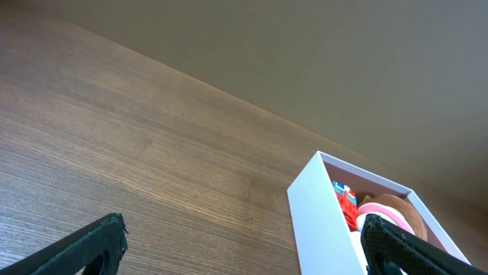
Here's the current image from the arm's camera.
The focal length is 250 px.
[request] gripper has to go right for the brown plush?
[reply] yes
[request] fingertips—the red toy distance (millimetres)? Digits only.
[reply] 291
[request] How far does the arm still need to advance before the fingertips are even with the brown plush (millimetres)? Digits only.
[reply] 216
